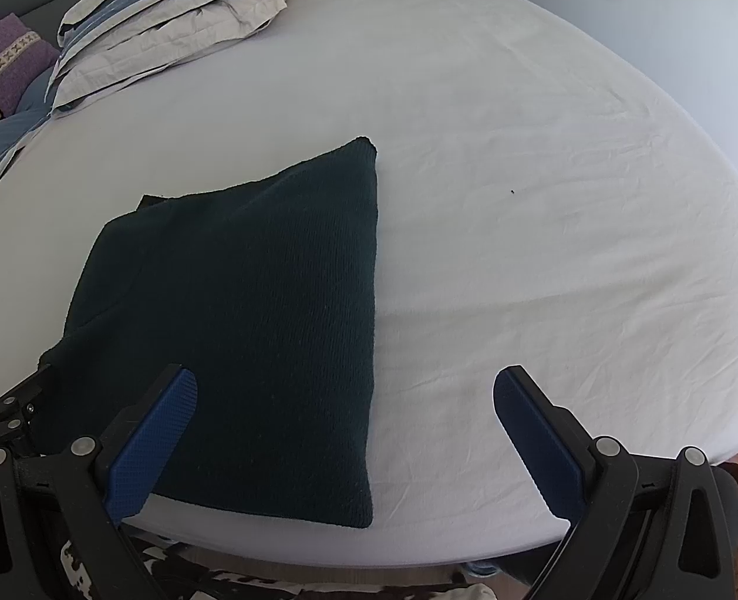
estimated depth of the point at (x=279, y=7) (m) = 0.583
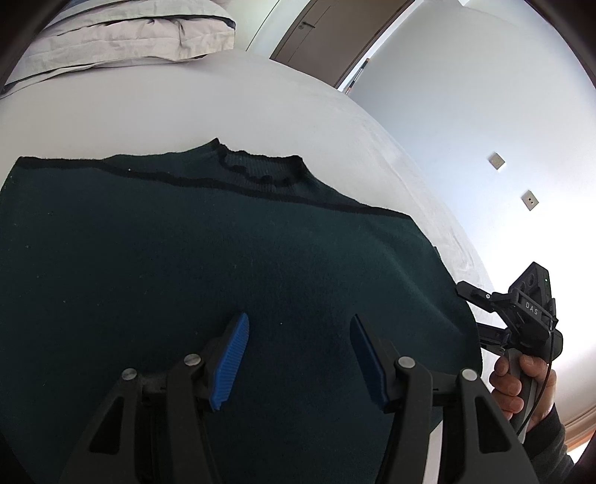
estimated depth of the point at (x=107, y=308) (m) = 0.082
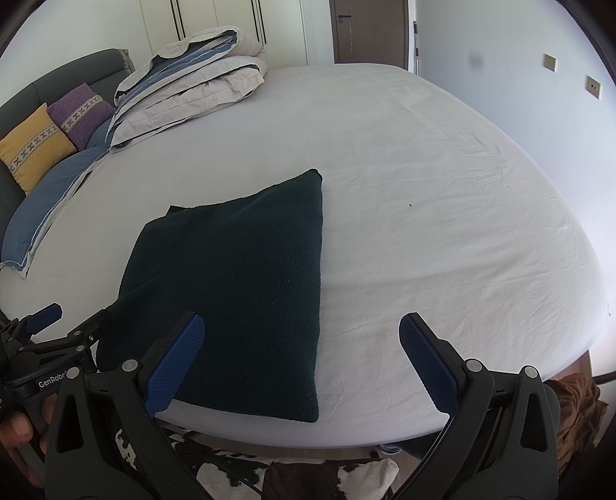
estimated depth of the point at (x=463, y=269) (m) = 0.230
